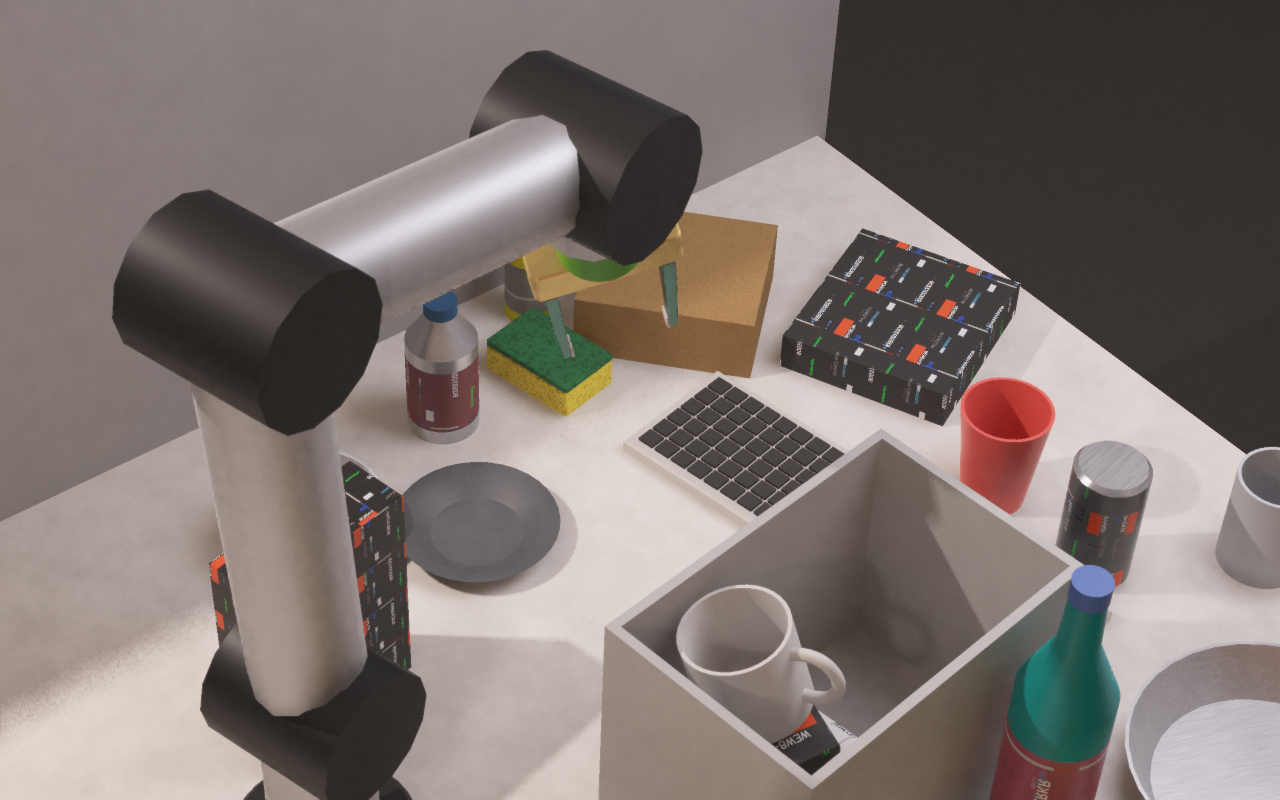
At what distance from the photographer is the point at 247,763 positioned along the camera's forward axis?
75.80 inches

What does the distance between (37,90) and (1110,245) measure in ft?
6.387

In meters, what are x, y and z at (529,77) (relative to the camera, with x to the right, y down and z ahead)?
(-0.073, -0.213, 1.619)

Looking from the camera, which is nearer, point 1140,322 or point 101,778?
point 101,778

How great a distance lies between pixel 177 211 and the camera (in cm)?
144.4

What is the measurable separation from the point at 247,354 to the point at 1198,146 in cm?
250.0

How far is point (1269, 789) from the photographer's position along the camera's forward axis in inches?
76.21

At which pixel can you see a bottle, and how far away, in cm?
(442, 373), 213.5 cm

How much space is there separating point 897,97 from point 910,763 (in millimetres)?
2081

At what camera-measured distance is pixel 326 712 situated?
5.495 feet

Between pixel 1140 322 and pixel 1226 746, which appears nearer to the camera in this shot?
pixel 1226 746

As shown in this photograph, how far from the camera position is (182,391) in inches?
84.99

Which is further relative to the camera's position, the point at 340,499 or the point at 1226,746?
the point at 1226,746

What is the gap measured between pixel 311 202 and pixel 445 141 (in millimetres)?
142

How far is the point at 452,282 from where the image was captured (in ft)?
5.033

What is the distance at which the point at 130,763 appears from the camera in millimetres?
1921

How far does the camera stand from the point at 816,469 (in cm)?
216.2

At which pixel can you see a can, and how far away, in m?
(1105, 506), 2.017 m

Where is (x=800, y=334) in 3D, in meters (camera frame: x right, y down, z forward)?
(0.148, -0.060, 2.259)
